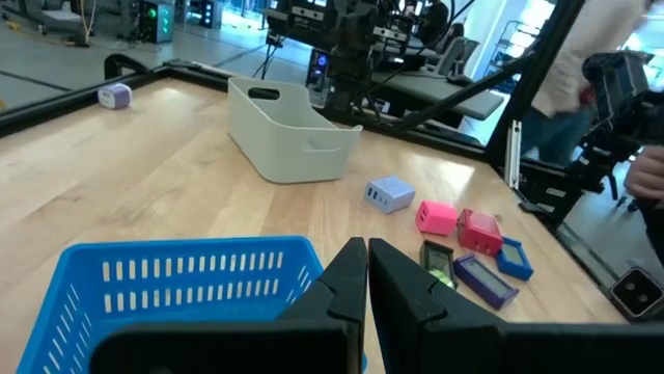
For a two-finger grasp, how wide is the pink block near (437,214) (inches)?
2.0 inches or so.
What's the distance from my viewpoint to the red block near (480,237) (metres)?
I'd estimate 0.412 metres.
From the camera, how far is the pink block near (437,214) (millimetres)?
417 millimetres from the camera.
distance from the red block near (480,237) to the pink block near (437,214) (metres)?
Looks like 0.060 metres.
